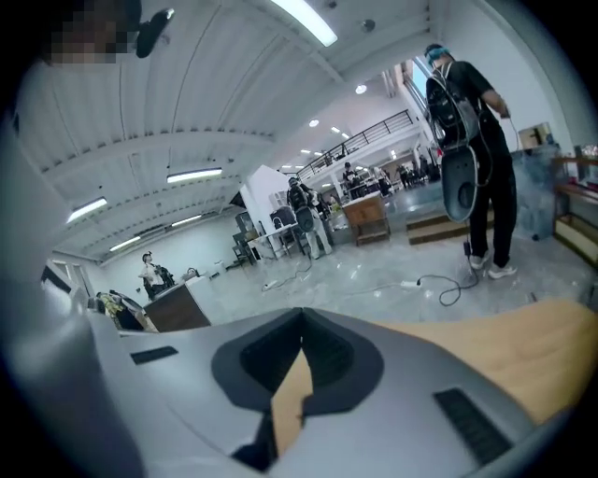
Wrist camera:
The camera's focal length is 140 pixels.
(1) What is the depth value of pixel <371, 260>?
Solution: 1.71 m.
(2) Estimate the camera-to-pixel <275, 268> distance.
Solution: 3.15 m.
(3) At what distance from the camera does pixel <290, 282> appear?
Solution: 2.12 m.
